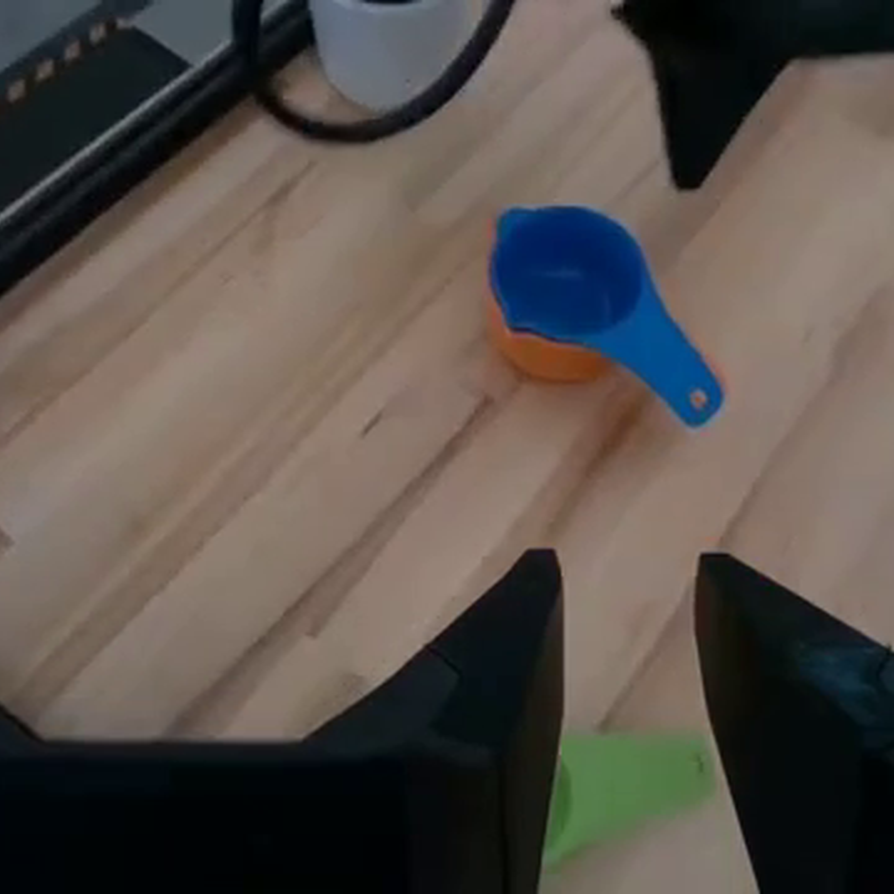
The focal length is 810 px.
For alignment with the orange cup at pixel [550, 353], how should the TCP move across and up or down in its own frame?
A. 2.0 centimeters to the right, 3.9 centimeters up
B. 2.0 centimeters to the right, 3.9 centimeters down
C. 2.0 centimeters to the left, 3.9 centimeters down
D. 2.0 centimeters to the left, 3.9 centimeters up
C.
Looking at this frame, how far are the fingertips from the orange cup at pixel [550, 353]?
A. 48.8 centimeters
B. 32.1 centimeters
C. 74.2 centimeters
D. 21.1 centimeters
B.
